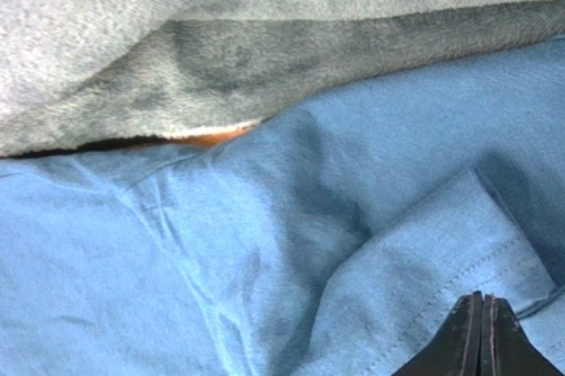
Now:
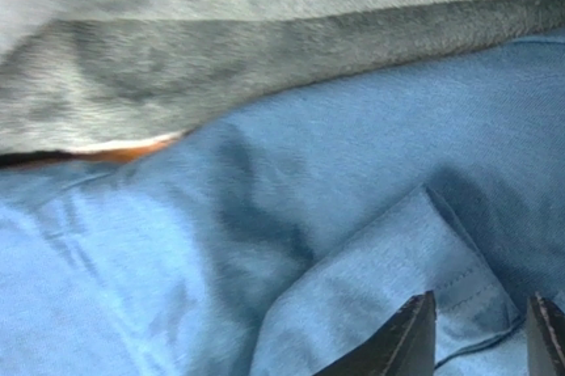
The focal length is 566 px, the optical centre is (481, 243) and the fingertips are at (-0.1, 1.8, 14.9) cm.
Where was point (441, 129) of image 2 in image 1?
[489, 116]
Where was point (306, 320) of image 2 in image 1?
[363, 286]
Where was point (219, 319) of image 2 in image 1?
[288, 282]
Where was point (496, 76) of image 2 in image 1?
[539, 68]
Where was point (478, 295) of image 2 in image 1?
[518, 265]
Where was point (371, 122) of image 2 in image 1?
[428, 110]
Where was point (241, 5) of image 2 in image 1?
[322, 6]
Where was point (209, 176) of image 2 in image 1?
[285, 155]
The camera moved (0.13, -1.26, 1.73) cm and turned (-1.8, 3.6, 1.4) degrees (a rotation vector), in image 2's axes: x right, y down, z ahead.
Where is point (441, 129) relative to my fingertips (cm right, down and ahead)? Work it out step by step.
Same point in image 1: (489, 116)
Lens distortion: small
Corrected for the turn = (489, 116) rotated by (1.8, -3.6, -1.4) degrees = (450, 97)
Parallax in y = 97 - 129 = -32 px
Pixels from centre = 97 - 243 = -146 px
Depth = (focal length * move down - pixels from centre * move ahead) / parallax = (566 * (-1.26) - (-146) * 1.73) / (-32) = (-713.16 - (-252.58)) / (-32) = -460.58 / (-32) = 14.4 cm
Right of the camera = (x - centre x) * depth / focal length = (441 - 481) * 14.4 / 566 = -1.0 cm
Down from the camera = (y - centre y) * depth / focal length = (129 - 243) * 14.4 / 566 = -2.9 cm
Offset = (right, down, depth) - fingertips = (-1.0, -2.9, 14.4) - (-0.1, 1.8, 14.9) = (-0.9, -4.7, -0.5) cm
Between the fingers? no
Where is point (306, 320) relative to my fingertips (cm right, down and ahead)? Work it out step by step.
Same point in image 1: (363, 286)
Lens distortion: small
Corrected for the turn = (363, 286) rotated by (1.8, -3.6, -1.4) degrees = (327, 272)
Parallax in y = 272 - 320 = -48 px
Pixels from centre = 272 - 243 = 29 px
Depth = (focal length * move down - pixels from centre * move ahead) / parallax = (566 * (-1.26) - 29 * 1.73) / (-48) = (-713.16 - 50.17) / (-48) = -763.33 / (-48) = 15.9 cm
Right of the camera = (x - centre x) * depth / focal length = (306 - 481) * 15.9 / 566 = -4.9 cm
Down from the camera = (y - centre y) * depth / focal length = (320 - 243) * 15.9 / 566 = 2.2 cm
Offset = (right, down, depth) - fingertips = (-4.9, 2.2, 15.9) - (-0.1, 1.8, 14.9) = (-4.8, 0.4, 1.0) cm
Between the fingers? maybe
